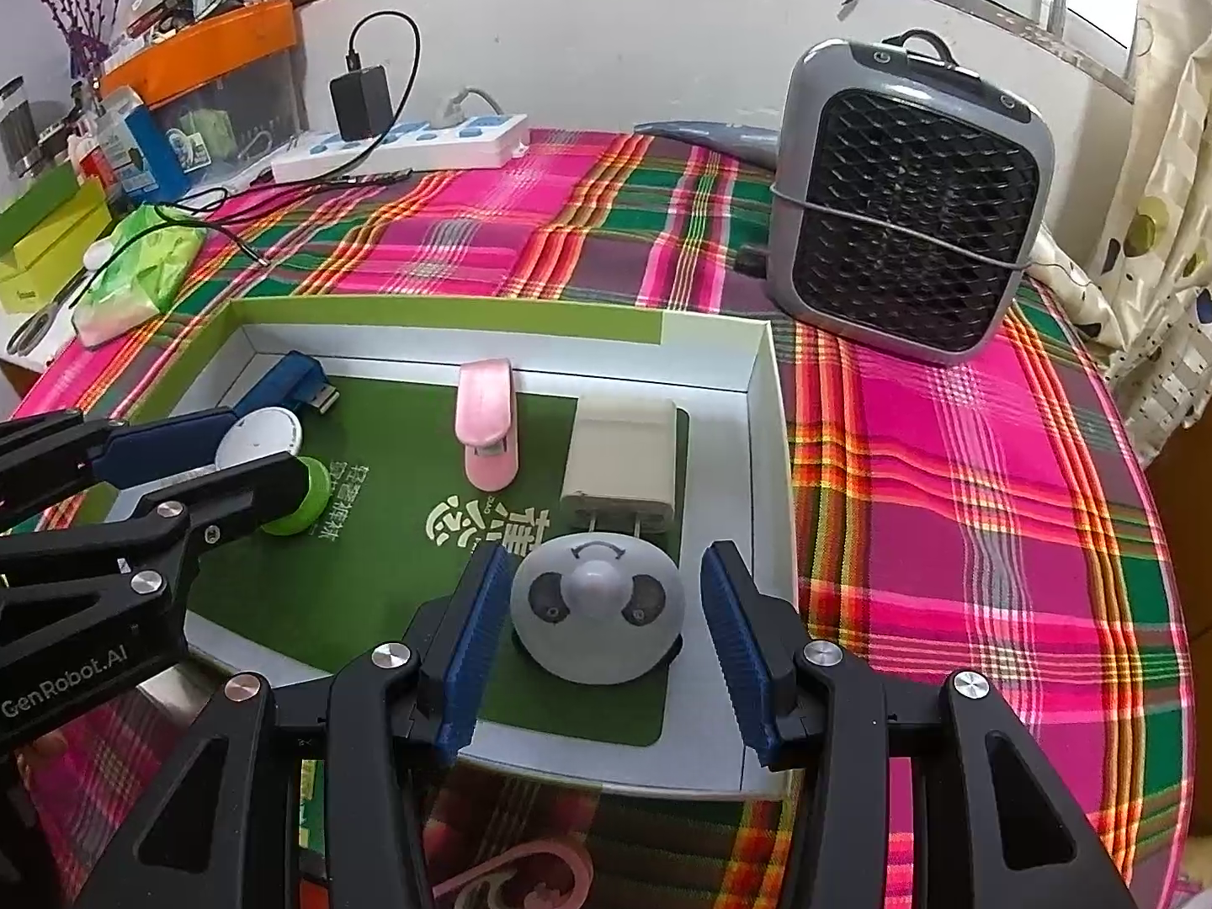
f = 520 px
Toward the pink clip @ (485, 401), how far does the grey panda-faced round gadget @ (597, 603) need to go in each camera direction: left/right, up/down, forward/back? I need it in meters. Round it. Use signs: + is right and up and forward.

[-0.04, +0.05, +0.04]

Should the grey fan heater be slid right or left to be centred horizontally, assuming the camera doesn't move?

left

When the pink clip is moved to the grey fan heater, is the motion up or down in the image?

up

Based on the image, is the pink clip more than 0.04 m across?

no

